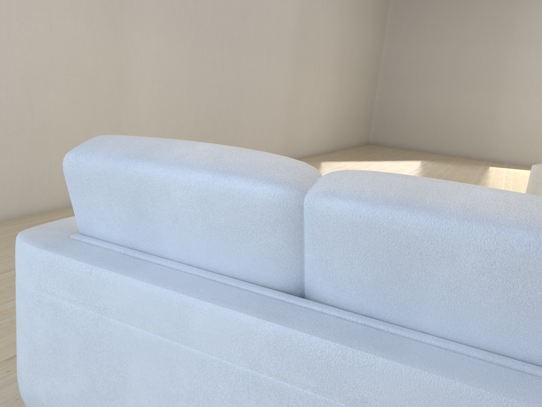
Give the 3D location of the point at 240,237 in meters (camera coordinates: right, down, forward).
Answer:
(-0.07, 0.07, 1.06)

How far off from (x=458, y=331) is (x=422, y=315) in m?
0.07

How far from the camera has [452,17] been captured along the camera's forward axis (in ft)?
33.4

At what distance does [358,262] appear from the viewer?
0.95 m

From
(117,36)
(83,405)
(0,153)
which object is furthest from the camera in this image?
(117,36)

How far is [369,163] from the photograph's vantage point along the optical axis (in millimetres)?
7872

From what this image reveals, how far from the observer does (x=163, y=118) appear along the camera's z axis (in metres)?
4.47

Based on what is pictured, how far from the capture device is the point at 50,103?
3.35 metres

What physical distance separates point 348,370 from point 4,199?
2950mm

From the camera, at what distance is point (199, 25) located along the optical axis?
15.4 ft

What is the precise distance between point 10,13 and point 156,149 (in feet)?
8.05

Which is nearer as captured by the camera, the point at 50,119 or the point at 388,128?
the point at 50,119

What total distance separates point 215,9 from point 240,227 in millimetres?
4324

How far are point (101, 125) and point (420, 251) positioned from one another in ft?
11.1

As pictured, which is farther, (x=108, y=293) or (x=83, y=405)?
(x=83, y=405)

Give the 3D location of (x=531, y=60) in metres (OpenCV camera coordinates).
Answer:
(5.03, -2.76, 9.69)

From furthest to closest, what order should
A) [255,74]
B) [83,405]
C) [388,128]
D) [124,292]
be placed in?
[388,128], [255,74], [83,405], [124,292]

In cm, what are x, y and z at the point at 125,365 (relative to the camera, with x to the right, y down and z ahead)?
(-33, 36, 112)

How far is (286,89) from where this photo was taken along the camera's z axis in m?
6.73

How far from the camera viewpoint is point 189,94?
4.76 metres

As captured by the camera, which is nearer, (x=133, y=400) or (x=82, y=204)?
(x=133, y=400)

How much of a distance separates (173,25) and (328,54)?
4043mm

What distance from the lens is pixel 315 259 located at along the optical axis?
1.01 m
